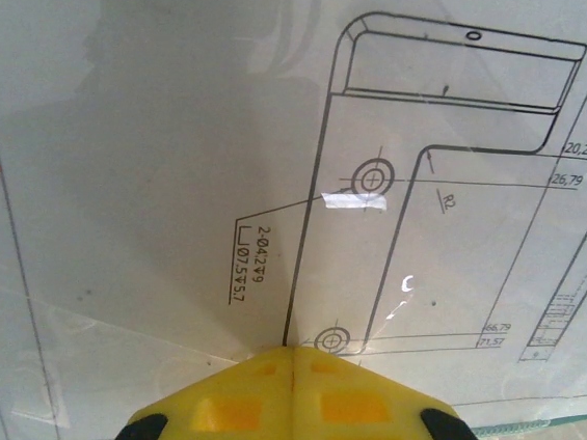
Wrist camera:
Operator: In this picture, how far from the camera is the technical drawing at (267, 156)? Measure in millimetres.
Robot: Close to 54 mm.
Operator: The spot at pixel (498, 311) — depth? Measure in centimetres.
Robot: It's 8.5 cm away.
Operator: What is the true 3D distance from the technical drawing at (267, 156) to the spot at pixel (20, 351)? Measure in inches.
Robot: roughly 1.9 in
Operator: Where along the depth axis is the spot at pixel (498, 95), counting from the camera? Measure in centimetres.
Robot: Somewhere near 5.7 cm.
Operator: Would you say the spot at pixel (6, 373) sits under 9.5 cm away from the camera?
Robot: yes
